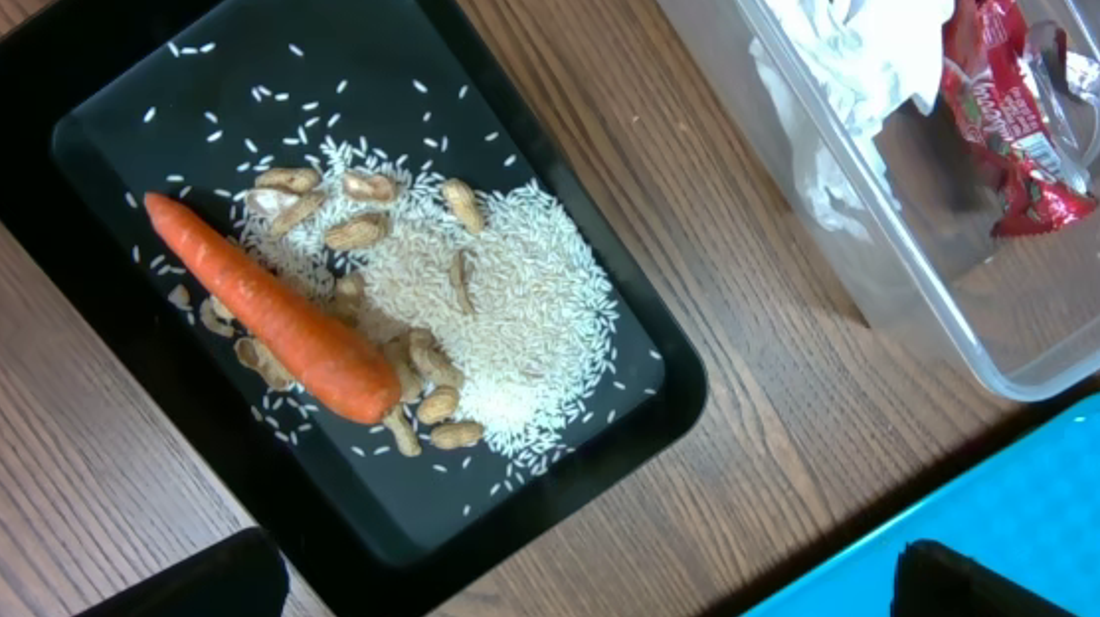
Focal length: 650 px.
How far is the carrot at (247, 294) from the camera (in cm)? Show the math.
Actual size ≈ 12.8 cm
Opposite edges: (151, 217), (389, 408)
Size in the image = √((389 − 151)² + (408 − 217)²) = 305 px
Distance = focal length × actual size / size in the image = 650 × 12.8 / 305 = 27.3 cm
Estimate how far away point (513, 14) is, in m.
0.281
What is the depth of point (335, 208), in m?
0.281
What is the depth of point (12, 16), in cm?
26.7
